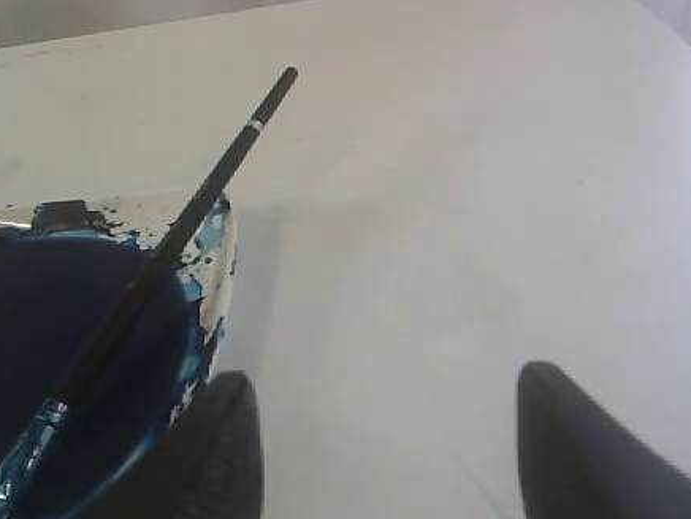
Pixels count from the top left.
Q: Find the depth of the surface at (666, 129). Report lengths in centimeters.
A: 44.7
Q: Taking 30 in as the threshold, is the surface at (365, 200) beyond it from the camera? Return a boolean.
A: false
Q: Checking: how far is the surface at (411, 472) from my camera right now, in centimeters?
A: 29.5
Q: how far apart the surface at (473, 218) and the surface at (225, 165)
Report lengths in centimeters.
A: 13.7
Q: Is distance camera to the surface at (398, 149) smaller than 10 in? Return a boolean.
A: false
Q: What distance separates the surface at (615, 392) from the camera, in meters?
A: 0.308
